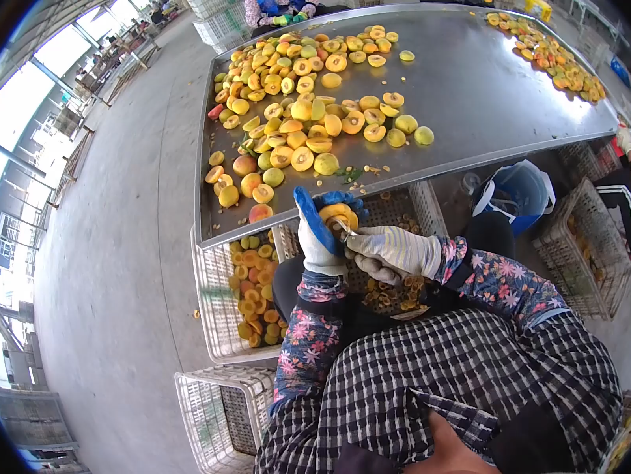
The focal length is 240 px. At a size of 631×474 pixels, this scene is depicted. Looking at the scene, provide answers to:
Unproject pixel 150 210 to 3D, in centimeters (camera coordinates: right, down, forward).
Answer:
(-123.1, -20.4, 150.8)

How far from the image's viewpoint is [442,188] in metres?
0.930

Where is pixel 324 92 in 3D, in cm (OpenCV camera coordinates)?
(2.7, -52.2, 77.2)

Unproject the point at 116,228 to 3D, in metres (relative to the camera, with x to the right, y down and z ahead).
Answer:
(-1.815, -0.087, 1.664)

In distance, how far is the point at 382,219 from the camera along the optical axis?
992 millimetres

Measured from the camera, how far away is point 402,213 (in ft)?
3.192

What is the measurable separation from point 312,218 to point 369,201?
29.09 inches

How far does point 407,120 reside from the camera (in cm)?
58.7

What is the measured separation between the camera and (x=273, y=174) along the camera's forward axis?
65.6 cm

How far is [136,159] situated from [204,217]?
2.063m

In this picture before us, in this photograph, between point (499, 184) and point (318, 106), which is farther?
point (499, 184)

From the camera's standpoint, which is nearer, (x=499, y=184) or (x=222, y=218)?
(x=222, y=218)

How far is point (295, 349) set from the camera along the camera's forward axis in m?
0.356

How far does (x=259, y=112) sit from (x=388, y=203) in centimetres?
64.6

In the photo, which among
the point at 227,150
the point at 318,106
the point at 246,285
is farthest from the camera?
the point at 246,285

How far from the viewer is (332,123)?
60.6cm

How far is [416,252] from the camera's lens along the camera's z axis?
1.038 ft

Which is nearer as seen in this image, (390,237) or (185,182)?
(390,237)

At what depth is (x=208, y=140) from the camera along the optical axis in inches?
31.92

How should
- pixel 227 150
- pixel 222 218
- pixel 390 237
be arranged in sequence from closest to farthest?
pixel 390 237 < pixel 222 218 < pixel 227 150

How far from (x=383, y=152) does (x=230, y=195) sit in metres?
0.443

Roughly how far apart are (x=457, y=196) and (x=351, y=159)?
1.687ft

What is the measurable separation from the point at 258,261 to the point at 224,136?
1.774ft
